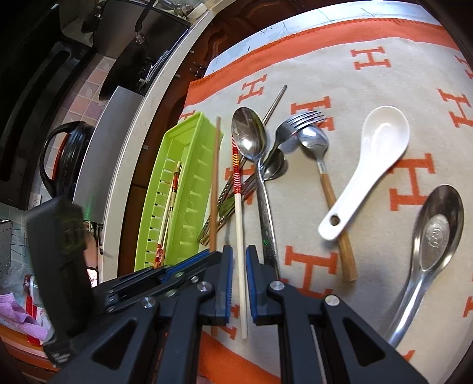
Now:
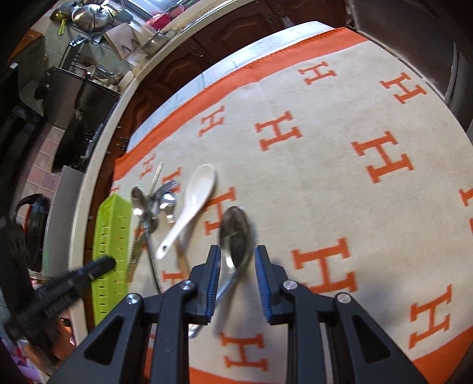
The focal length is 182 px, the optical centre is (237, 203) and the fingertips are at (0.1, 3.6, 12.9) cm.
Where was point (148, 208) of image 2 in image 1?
[267, 141]
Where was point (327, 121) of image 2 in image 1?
out of view
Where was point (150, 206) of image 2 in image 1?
[275, 140]
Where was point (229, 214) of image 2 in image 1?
[442, 194]
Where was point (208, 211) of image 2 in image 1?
[395, 174]
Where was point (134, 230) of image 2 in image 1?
[228, 170]
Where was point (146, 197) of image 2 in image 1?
[263, 125]
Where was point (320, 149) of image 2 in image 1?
out of view
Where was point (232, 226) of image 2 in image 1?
[440, 211]
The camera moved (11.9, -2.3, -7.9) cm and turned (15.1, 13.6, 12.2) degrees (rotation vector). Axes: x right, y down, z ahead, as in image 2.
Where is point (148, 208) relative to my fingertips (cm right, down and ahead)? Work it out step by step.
In image 1: (267, 141)
Lens distortion: too large to triangulate
Depth ≈ 26.3 cm
Right of the camera ≈ -14.1 cm
Down from the camera ≈ 0.7 cm
From the fingertips = (right, down, depth) - fingertips = (-14.1, 0.7, 26.3) - (0.1, 3.6, 12.9) = (-14.2, -2.9, 13.4) cm
If I closed now, would that point be between the fingertips? no
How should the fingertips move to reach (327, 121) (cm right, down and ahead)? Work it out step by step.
In image 1: out of view, so can't triangulate
Depth ≈ 15.4 cm
Right of the camera ≈ 9.2 cm
Down from the camera ≈ -8.3 cm
From the fingertips = (right, down, depth) - fingertips = (9.2, -8.3, 15.4) - (0.1, 3.6, 12.9) = (9.1, -11.9, 2.5) cm
If I closed now, would that point be between the fingertips? no
